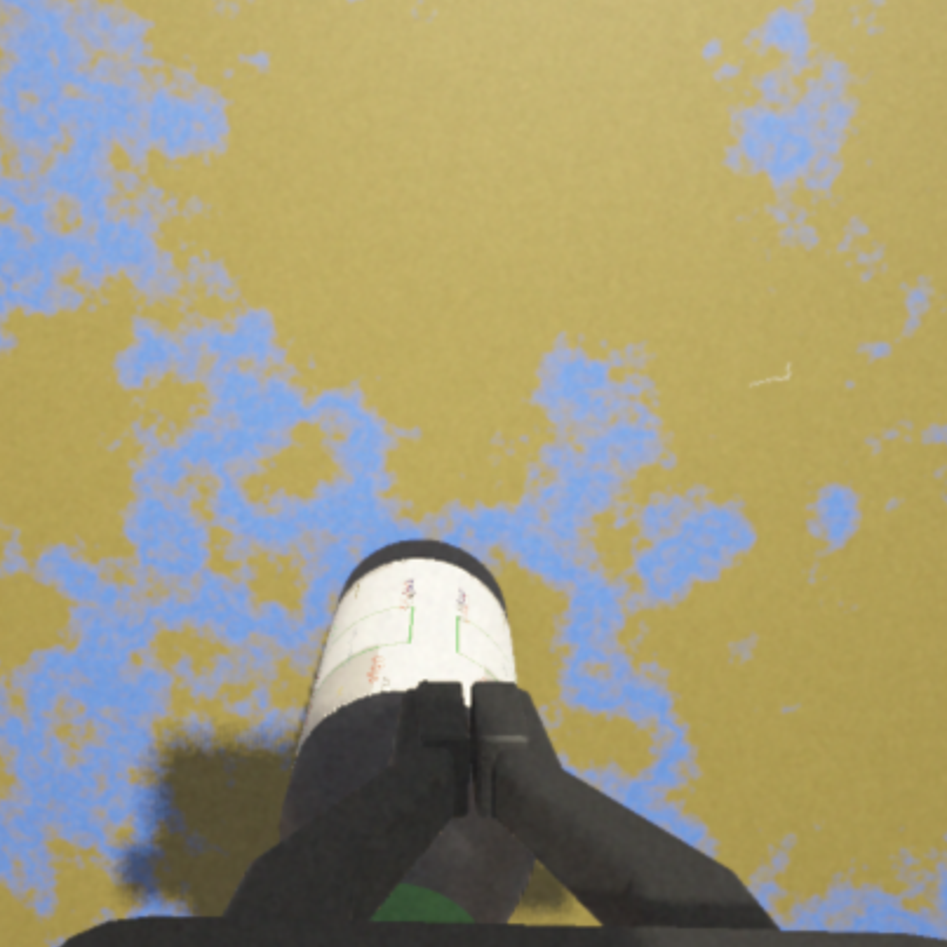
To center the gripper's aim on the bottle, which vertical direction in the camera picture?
Down

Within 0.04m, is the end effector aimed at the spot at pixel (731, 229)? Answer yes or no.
No

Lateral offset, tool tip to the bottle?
0.019m left

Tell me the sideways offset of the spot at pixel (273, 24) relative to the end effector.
0.042m left

